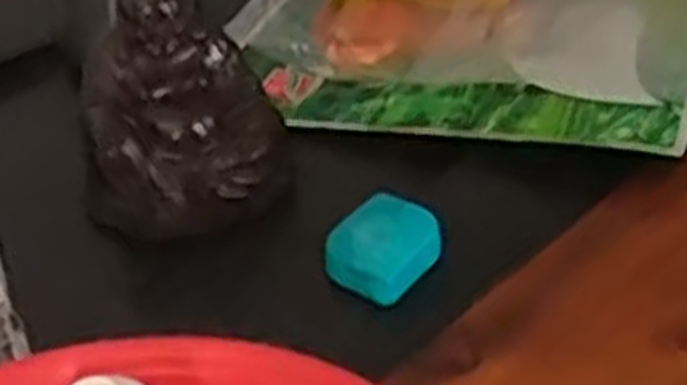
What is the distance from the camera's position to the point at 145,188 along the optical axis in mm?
539

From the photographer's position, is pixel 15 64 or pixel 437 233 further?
pixel 15 64

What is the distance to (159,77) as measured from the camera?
1.803 feet

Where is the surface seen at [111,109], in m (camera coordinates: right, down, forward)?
(-0.101, -0.036, 0.536)

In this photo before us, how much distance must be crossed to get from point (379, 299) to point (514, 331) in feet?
0.191

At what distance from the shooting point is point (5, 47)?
2.203 ft

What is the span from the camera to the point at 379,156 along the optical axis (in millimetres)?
574

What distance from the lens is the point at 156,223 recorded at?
546 mm

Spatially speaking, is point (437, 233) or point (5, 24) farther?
point (5, 24)

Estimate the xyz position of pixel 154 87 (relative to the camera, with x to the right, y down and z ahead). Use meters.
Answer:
(-0.085, -0.048, 0.552)

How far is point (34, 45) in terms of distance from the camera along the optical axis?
66.7cm

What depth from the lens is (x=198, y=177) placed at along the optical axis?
0.546 metres

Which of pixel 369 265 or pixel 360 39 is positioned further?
pixel 360 39

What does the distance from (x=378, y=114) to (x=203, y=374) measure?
0.204 metres

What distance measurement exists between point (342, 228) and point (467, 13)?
0.177 m

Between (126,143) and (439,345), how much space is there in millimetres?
169

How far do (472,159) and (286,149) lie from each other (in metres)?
0.089

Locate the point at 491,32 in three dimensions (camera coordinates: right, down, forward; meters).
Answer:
(0.078, -0.083, 0.619)

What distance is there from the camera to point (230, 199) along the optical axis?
1.783 feet

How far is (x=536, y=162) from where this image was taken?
541 millimetres

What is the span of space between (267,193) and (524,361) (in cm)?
15.8
